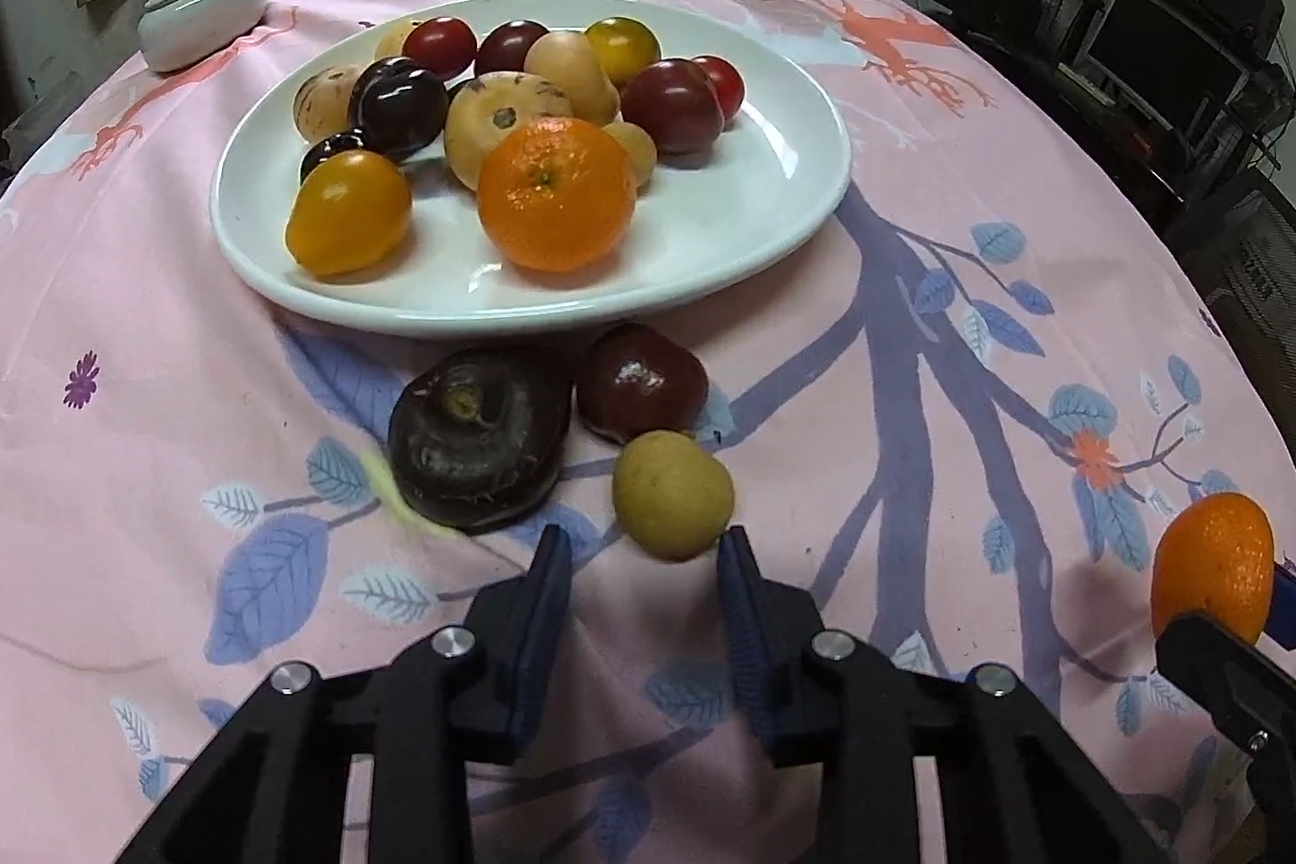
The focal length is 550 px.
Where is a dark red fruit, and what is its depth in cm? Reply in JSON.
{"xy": [642, 383], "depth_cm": 13.2}
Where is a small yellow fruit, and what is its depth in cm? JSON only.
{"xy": [673, 495], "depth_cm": 11.7}
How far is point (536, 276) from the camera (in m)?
0.166
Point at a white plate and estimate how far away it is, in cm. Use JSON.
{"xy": [779, 191], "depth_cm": 19.2}
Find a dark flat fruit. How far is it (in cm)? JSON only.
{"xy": [481, 441], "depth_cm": 11.9}
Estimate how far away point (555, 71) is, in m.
0.176
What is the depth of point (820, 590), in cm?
12.7
